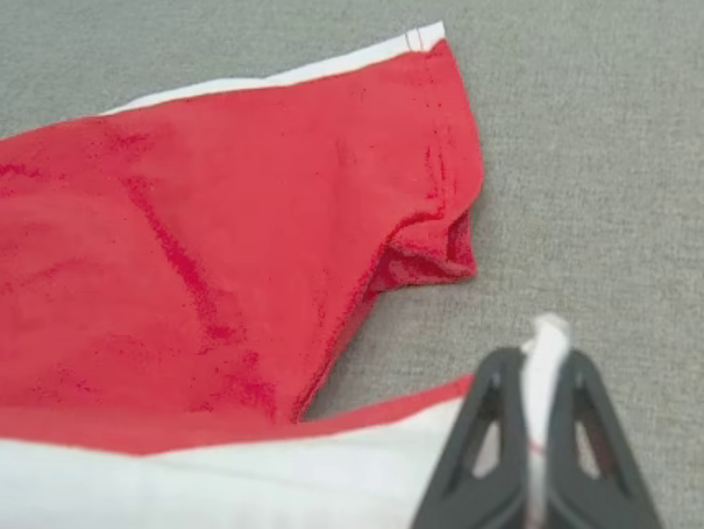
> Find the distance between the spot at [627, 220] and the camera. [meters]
0.274 m.
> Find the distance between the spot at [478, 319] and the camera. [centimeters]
26.8 cm.
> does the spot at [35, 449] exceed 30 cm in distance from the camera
No.
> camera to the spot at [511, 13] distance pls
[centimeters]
37.3 cm.
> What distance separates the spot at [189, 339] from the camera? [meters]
0.274 m.
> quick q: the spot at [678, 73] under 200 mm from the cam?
No.
